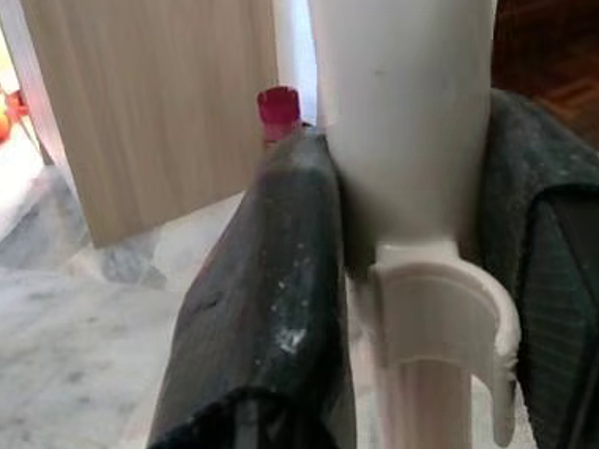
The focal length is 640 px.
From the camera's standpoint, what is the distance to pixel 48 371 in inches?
42.53

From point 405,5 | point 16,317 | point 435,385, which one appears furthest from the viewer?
point 16,317

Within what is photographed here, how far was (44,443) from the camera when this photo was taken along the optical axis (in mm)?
983

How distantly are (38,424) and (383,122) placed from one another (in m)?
1.060

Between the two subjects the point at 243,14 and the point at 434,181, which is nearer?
the point at 434,181

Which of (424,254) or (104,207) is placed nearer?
(424,254)

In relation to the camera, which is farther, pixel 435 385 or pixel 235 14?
pixel 235 14

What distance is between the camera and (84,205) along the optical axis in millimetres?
1238

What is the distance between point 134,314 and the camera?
1.159 metres

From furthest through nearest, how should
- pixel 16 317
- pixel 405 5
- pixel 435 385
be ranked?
1. pixel 16 317
2. pixel 435 385
3. pixel 405 5

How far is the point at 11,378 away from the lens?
42.22 inches

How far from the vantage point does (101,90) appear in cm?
112.9

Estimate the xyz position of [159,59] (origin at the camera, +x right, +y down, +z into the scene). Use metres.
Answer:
(-0.253, -0.302, 1.154)

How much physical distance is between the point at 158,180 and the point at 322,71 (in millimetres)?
1250

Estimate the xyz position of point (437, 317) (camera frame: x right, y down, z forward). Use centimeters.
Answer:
(1.7, 1.1, 7.8)

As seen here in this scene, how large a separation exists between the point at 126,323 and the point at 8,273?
0.294 metres

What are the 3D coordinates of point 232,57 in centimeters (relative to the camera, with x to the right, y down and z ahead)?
(-13.0, -32.6, 122.8)

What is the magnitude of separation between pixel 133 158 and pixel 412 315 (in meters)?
1.211

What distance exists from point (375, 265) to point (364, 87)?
0.070 ft

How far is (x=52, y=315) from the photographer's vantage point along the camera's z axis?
3.840ft

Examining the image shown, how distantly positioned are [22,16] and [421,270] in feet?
3.641

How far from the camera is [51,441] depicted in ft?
3.229

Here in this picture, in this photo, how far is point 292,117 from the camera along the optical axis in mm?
1128
